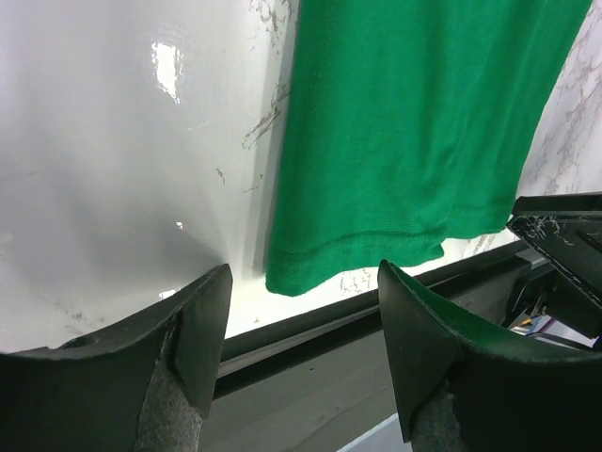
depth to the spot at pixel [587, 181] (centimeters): 37.6
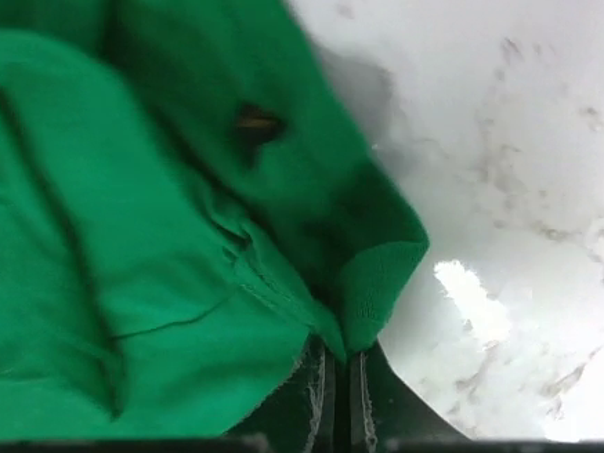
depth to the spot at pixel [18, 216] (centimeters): 20.4
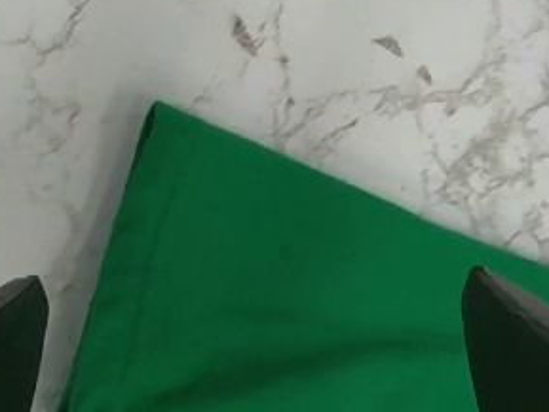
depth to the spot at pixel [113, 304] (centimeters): 24.5
